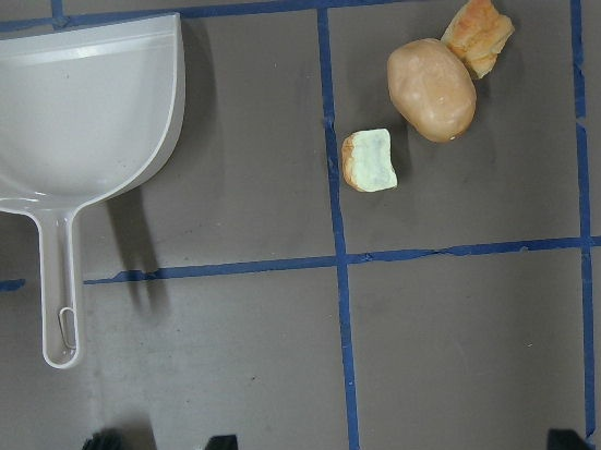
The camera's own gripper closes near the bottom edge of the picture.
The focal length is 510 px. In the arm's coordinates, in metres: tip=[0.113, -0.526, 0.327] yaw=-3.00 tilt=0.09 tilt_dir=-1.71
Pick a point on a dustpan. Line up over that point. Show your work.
Dustpan: pixel (93, 97)
Where the gripper would land: (356, 313)
Error right in the picture ≈ -0.238 m
Error up in the picture ≈ 0.208 m
Picture right, in the arm's axes = (cos(yaw), sin(yaw)) = (cos(-3.00), sin(-3.00)) = (-0.990, -0.141)
Picture up, in the arm's axes = (-sin(yaw), cos(yaw)) = (0.141, -0.990)
Move = error right * picture right + error up * picture up = -0.238 * (-0.990, -0.141) + 0.208 * (0.141, -0.990) = (0.265, -0.172) m
Target = tip + move = (0.113, -0.526) + (0.265, -0.172) = (0.378, -0.698) m
Length of the move = sqrt(0.265^2 + (-0.172)^2) = 0.316 m
Already lined up (within 0.02 m)? 0.316 >= 0.02, so no
